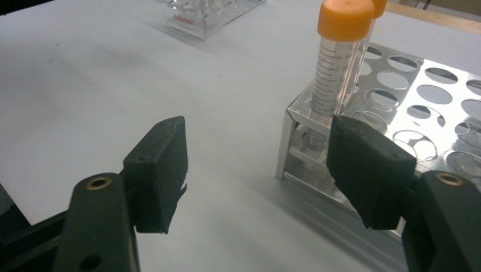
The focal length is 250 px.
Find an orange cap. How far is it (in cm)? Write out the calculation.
Location: (346, 15)
Endpoints: (319, 20), (371, 20)
Span in pixels = 371 − 319 = 52 px
Real span ≈ 2.0 cm
Depth = focal length × real span ÷ span in pixels = 250 × 2.0 ÷ 52 = 9.6 cm
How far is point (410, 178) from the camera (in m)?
0.070
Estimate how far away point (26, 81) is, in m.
0.279
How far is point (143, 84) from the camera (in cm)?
27.3
